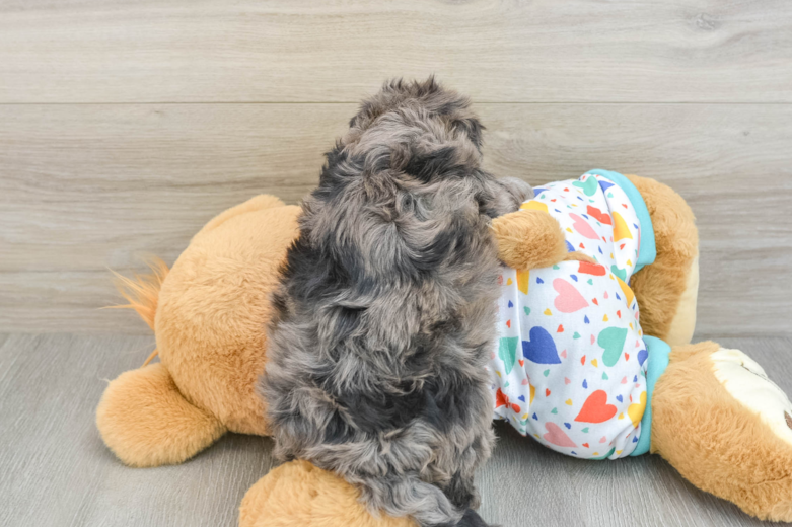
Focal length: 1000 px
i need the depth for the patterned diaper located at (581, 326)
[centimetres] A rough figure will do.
60 cm
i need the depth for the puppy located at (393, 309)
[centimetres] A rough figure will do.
53 cm
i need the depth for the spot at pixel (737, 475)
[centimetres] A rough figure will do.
59 cm
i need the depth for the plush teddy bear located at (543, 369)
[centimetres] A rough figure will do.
60 cm
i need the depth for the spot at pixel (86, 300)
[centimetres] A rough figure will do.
80 cm
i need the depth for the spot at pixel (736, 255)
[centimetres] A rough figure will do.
77 cm
